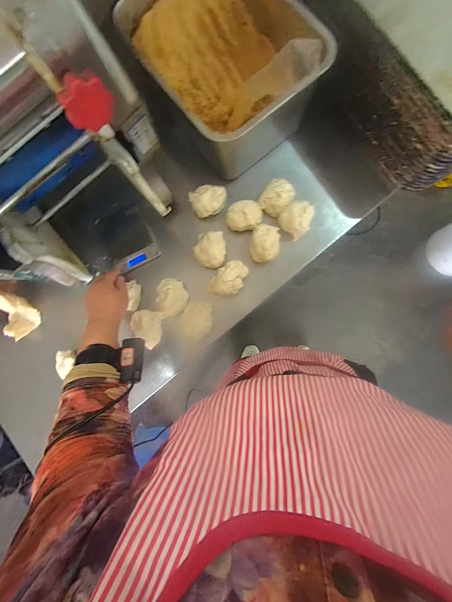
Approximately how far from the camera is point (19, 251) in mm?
350

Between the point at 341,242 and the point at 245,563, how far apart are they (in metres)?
1.32

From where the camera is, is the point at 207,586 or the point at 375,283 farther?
the point at 375,283

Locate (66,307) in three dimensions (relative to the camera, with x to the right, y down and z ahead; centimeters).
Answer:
(-37.8, 1.5, 55.9)

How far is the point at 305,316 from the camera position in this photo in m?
1.24

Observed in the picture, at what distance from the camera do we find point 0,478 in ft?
2.01

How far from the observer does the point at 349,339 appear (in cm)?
121.2

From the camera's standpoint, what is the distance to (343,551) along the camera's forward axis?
13.6 centimetres

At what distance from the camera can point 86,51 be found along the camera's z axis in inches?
8.54

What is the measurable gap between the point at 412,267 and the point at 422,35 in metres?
1.04

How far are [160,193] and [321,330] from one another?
1059mm

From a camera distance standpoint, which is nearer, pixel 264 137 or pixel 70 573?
pixel 70 573

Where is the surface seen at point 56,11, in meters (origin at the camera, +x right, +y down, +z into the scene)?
(-0.137, -0.234, 0.190)

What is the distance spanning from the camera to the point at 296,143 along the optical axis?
57.3 centimetres

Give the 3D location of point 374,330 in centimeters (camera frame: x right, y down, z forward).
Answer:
(77.4, 15.6, 123.1)

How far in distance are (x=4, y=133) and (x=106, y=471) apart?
1.209 feet

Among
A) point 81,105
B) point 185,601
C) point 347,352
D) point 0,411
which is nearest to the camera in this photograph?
point 185,601

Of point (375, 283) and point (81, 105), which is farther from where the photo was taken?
point (375, 283)

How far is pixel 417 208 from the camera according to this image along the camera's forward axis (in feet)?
3.83

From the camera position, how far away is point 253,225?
1.590ft

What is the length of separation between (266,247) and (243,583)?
1.413ft

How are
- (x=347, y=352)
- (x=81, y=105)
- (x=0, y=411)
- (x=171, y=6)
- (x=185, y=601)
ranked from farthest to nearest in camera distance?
(x=347, y=352) > (x=0, y=411) > (x=171, y=6) > (x=81, y=105) > (x=185, y=601)

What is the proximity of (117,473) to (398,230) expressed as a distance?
148.9cm
